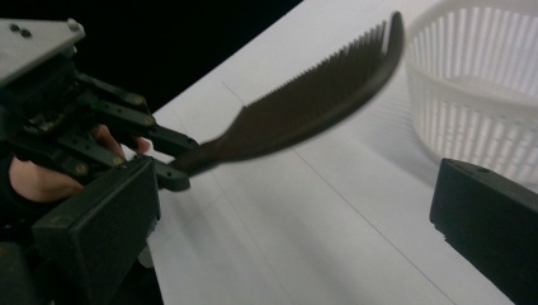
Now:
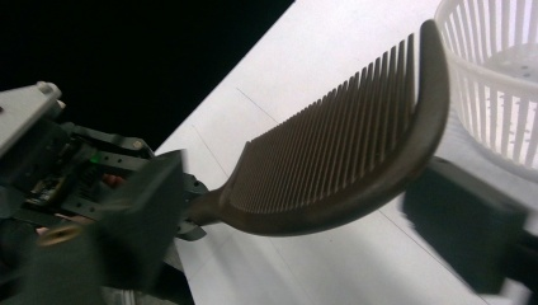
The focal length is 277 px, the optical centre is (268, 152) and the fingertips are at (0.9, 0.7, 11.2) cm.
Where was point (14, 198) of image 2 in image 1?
[13, 123]
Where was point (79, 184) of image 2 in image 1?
[75, 126]
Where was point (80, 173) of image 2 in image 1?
[79, 115]
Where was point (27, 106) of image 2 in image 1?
[53, 37]
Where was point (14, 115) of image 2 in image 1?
[40, 41]
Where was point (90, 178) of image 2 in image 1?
[86, 123]
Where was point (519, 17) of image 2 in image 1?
[475, 47]
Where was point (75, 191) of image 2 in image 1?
[72, 130]
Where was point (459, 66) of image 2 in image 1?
[418, 74]
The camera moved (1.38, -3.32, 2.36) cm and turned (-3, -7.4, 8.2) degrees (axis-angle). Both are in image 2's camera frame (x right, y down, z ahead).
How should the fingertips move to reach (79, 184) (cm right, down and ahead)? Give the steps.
Match in image 1: (75, 126)
Lens distortion: small
Without the rotation = (75, 126) rotated by (3, 7.4, -8.2) degrees = (121, 137)
Parallax in y = 137 − 184 = -47 px
Pixels from centre = 137 − 152 = -15 px
Depth = (focal length × move down − pixels from centre × move ahead) ÷ parallax = (277 × (-3.32) − (-15) × 2.36) ÷ (-47) = (-919.64 − (-35.4)) ÷ (-47) = -884.24 ÷ (-47) = 18.8 cm
Right of the camera ≈ -13.0 cm
Down from the camera ≈ 2.2 cm
From the fingertips = (right, down, depth) − fingertips = (-13.0, 2.2, 18.8) − (0.9, 0.7, 11.2) = (-13.9, 1.5, 7.6) cm
Would the fingertips close on that exact spot? no
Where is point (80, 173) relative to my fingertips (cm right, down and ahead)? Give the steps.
Match in image 1: (79, 115)
Lens distortion: small
Without the rotation = (79, 115) rotated by (3, 7.4, -8.2) degrees = (122, 127)
Parallax in y = 127 − 173 = -46 px
Pixels from centre = 127 − 152 = -25 px
Depth = (focal length × move down − pixels from centre × move ahead) ÷ parallax = (277 × (-3.32) − (-25) × 2.36) ÷ (-46) = (-919.64 − (-59)) ÷ (-46) = -860.64 ÷ (-46) = 18.7 cm
Right of the camera = (x − centre x) × depth ÷ focal length = (80 − 268) × 18.7 ÷ 277 = -12.7 cm
Down from the camera = (y − centre y) × depth ÷ focal length = (173 − 152) × 18.7 ÷ 277 = 1.4 cm
From the fingertips = (right, down, depth) − fingertips = (-12.7, 1.4, 18.7) − (0.9, 0.7, 11.2) = (-13.6, 0.7, 7.5) cm
Would the fingertips close on that exact spot? no
